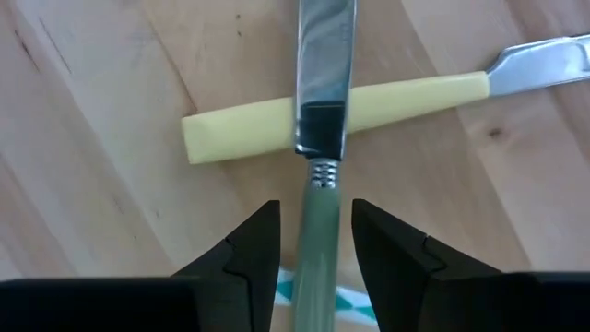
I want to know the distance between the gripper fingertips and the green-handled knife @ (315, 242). 10mm
